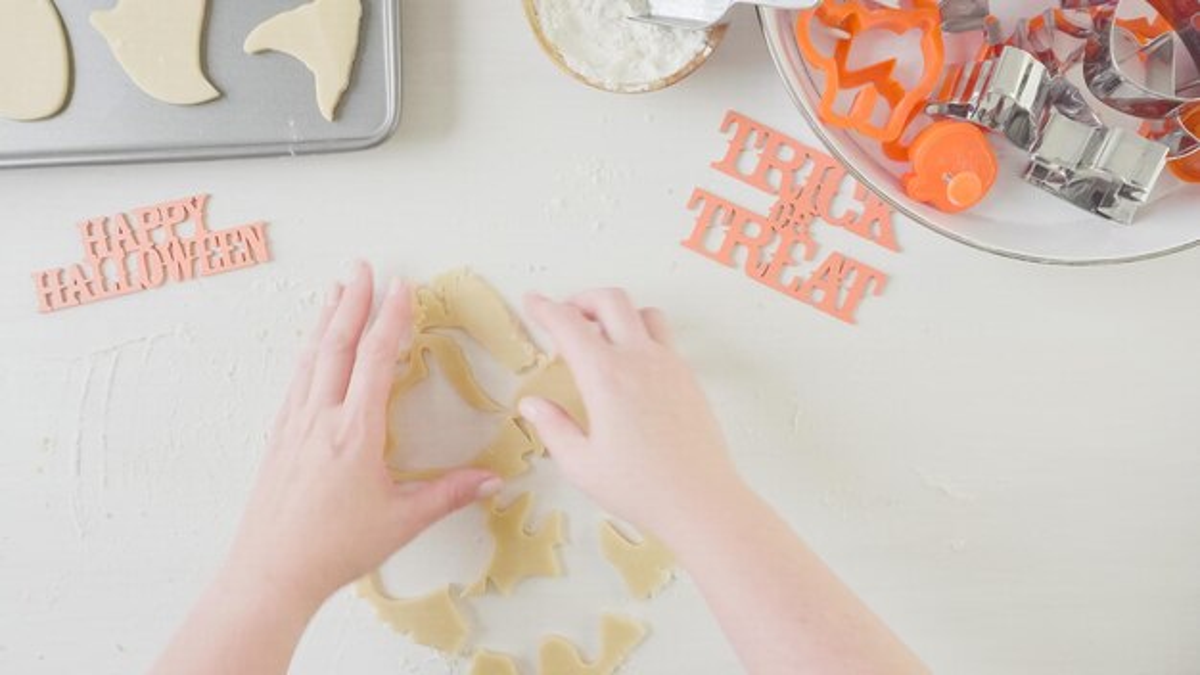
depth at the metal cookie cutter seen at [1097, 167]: 78 cm
